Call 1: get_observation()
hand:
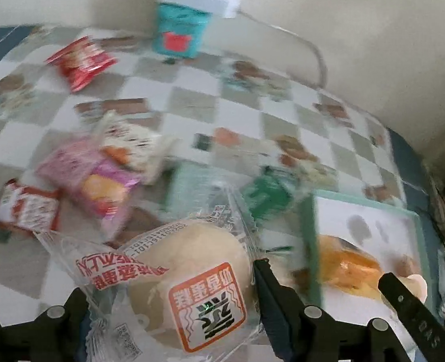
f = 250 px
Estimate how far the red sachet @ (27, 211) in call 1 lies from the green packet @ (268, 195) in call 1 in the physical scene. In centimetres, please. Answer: 23.6 cm.
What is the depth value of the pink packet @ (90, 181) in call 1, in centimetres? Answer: 19.1 cm.
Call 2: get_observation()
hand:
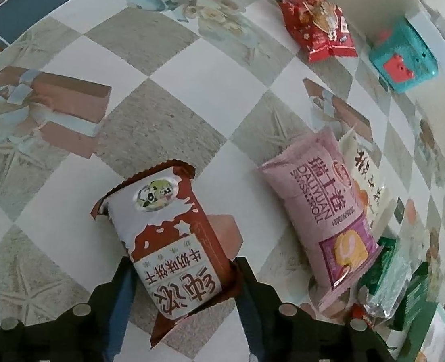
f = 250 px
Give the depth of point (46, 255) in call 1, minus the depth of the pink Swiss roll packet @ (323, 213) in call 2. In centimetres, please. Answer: 3.9 cm.
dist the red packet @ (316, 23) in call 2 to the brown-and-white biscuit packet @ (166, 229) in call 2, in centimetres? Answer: 22.4 cm.
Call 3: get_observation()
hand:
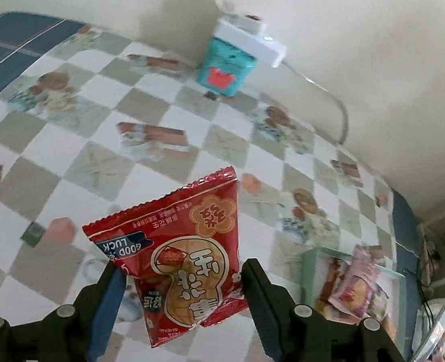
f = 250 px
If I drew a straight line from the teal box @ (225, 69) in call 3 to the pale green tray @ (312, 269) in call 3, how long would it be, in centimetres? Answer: 32.4 cm.
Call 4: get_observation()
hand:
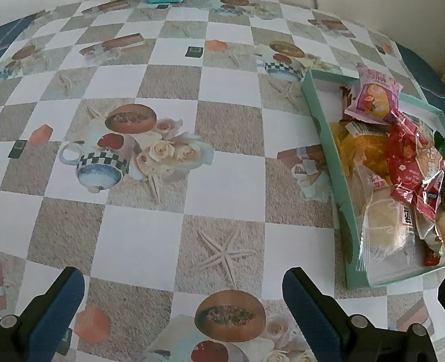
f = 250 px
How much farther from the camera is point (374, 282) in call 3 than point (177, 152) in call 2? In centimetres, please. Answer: 13.0 cm.
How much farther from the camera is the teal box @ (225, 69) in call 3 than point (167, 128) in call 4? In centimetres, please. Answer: 14.7 cm.
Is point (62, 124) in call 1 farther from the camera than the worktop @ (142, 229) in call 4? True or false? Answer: True.
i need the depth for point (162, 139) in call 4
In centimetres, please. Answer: 22.5 cm.
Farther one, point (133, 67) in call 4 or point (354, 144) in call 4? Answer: Point (133, 67) in call 4.
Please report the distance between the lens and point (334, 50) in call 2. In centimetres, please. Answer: 20.3 cm.
